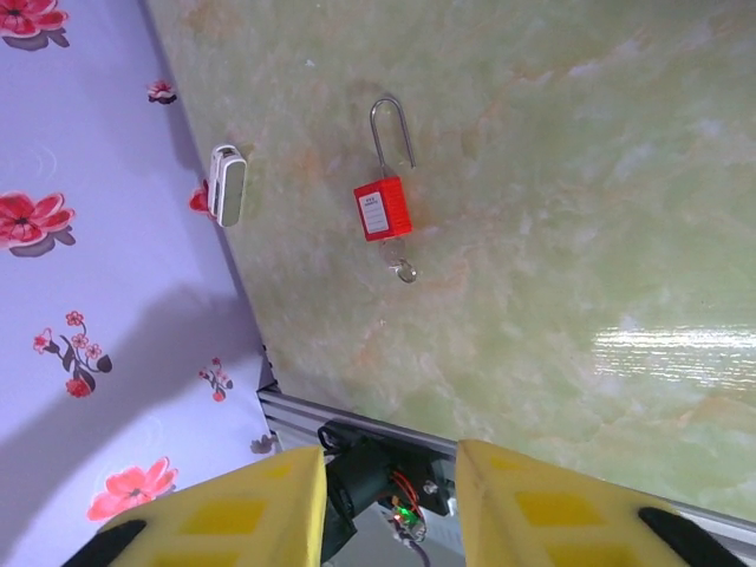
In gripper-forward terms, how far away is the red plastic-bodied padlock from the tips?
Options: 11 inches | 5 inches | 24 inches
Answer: 11 inches
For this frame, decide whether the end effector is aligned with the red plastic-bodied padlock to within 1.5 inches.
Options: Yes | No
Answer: Yes
